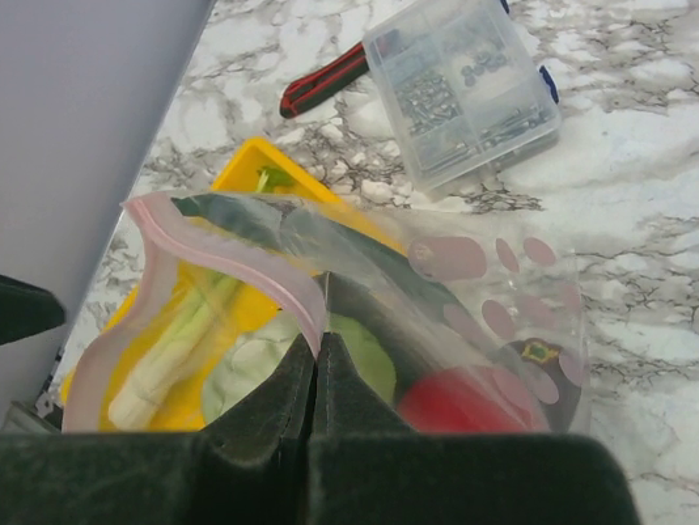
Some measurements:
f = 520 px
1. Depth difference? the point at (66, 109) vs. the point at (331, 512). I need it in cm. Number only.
64.9
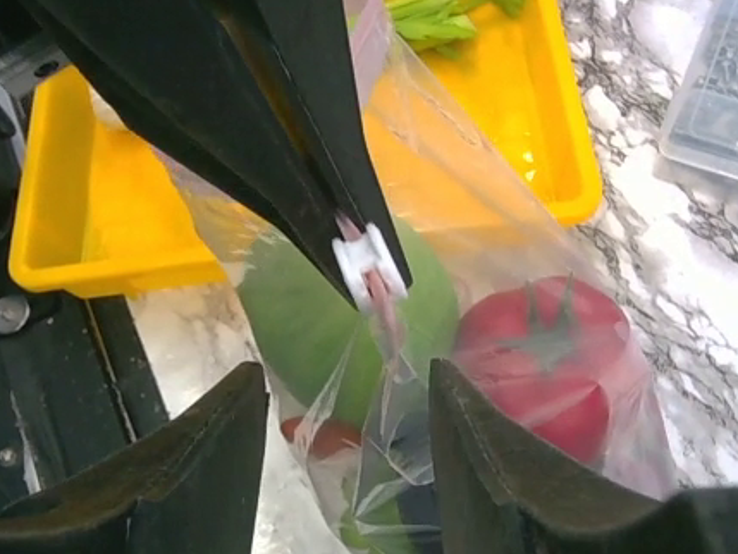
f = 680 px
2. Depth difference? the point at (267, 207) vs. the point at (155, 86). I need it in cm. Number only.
3.8
